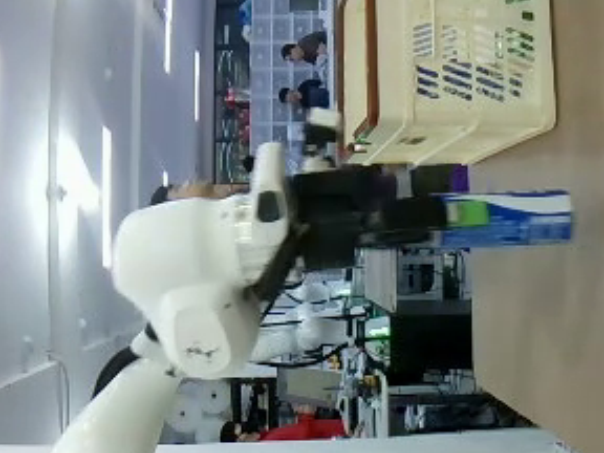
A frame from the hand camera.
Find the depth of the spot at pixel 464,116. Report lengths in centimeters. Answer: It's roughly 81.1 centimeters from the lens.
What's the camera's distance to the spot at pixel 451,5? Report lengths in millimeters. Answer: It's 818 millimeters away.
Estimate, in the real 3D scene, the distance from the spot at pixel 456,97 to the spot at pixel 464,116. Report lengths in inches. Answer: They're about 0.9 inches apart.
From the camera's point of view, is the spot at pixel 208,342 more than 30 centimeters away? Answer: yes
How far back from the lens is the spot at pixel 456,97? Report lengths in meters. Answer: 0.811 meters or so.
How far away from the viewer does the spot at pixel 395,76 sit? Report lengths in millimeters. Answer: 804 millimeters from the camera.
